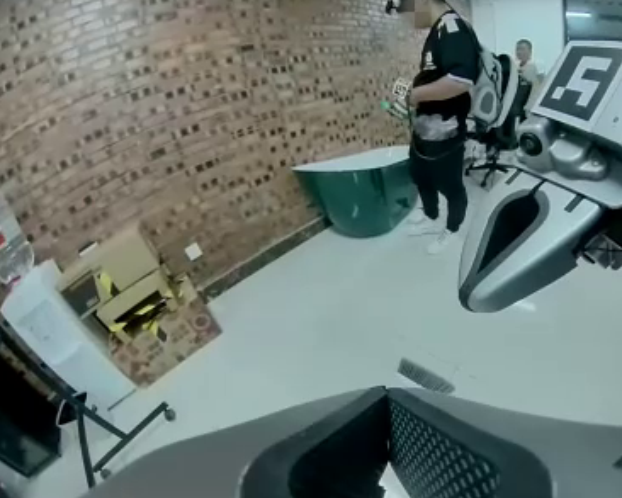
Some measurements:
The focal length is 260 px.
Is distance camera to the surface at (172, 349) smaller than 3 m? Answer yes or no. yes
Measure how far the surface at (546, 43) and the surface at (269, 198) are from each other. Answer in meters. approx 4.09 m
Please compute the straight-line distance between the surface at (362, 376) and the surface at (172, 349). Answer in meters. I'd say 1.04 m.
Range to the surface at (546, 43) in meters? I'd say 1.92 m.
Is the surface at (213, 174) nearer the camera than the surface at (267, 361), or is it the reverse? Going with the surface at (267, 361).
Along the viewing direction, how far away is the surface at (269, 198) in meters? I'd estimate 1.88 m.
